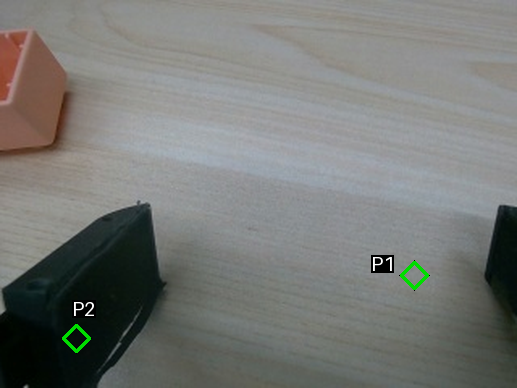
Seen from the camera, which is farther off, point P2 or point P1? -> point P1
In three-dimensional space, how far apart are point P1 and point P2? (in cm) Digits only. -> 8.1
